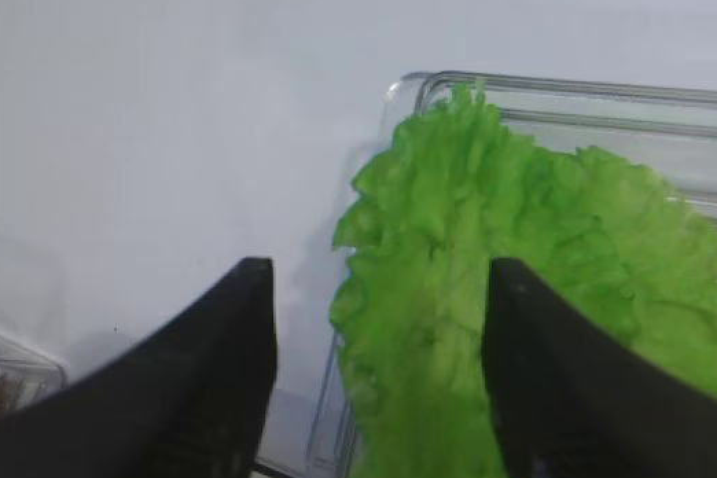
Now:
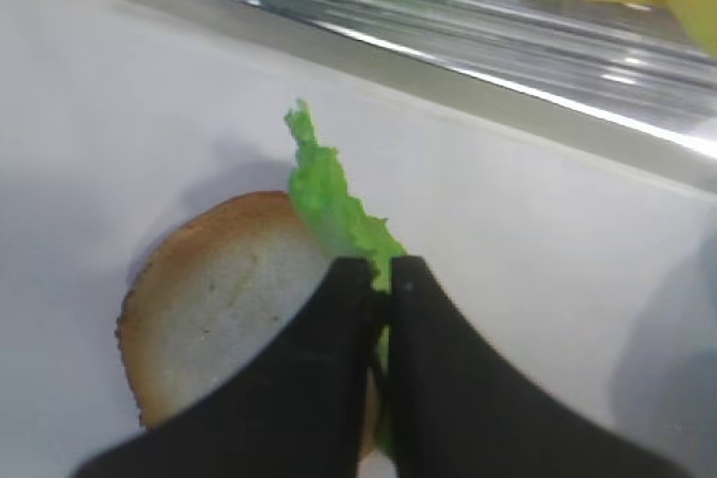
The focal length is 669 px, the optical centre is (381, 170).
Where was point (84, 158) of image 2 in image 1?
out of view
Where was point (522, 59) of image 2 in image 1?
out of view
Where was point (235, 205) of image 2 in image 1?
out of view
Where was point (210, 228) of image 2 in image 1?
out of view
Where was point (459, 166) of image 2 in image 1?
out of view
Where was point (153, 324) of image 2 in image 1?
out of view
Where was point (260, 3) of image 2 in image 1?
out of view
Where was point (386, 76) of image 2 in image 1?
out of view
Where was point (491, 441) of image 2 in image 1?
on the gripper
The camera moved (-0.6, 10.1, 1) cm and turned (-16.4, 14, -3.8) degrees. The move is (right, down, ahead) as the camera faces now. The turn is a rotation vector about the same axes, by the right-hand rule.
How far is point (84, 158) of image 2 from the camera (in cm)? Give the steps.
Same point in image 1: out of view, so can't triangulate
Depth by eye ≈ 24.1 cm
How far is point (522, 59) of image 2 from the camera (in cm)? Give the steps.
Same point in image 1: out of view, so can't triangulate
Depth by eye ≈ 21.2 cm
